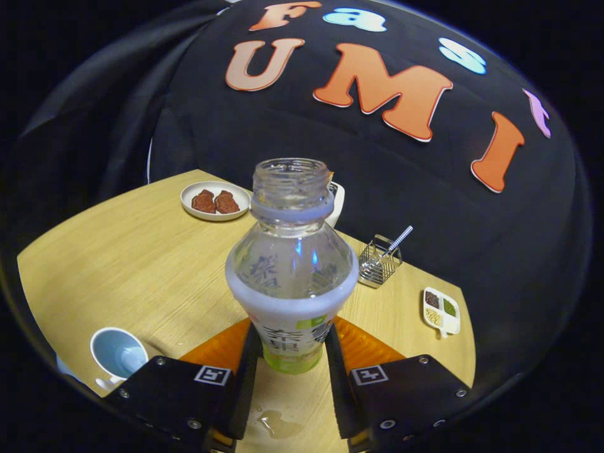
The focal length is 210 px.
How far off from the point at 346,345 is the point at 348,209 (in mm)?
540

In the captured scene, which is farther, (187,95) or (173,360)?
(187,95)

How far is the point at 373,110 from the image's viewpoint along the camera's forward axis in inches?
17.72

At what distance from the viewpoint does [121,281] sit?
243mm

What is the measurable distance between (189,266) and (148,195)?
1.218 feet

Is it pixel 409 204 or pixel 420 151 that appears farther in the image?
pixel 409 204

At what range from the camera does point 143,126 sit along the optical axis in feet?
2.01

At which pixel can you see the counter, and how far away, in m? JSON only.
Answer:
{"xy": [150, 264], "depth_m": 0.308}

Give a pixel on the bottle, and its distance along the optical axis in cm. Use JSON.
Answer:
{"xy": [292, 264], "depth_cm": 7.6}

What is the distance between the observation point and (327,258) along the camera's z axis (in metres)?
0.08

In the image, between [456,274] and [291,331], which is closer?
[291,331]

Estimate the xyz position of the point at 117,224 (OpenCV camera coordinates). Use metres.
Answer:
(-0.450, -0.011, 0.356)

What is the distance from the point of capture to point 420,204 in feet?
1.70

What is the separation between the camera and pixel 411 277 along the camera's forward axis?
51.9 cm

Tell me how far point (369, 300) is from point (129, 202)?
70.0 cm

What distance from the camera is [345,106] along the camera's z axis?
1.548 ft

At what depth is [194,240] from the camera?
0.41 meters

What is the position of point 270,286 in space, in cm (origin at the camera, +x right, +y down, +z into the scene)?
(-1.2, 2.6, 7.5)

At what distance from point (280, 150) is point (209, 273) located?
0.47 meters
